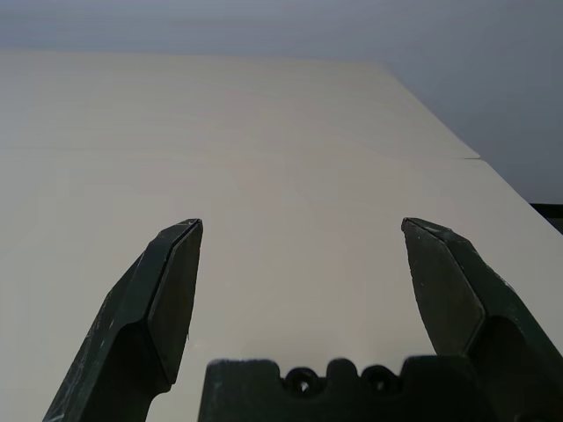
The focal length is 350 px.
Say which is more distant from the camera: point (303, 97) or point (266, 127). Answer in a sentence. I think point (303, 97).
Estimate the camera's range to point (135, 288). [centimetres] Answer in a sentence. The depth is 8.1 cm.
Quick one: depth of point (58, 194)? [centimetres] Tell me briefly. Somewhere near 34.3 cm.
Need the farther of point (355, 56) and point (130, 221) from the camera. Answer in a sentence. Point (355, 56), it's more distant.
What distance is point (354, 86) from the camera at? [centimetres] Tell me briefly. 68.0 cm.
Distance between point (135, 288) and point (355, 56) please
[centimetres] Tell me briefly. About 80.0 cm apart.
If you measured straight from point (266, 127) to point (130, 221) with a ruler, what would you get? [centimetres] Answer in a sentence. It's about 25.8 cm.
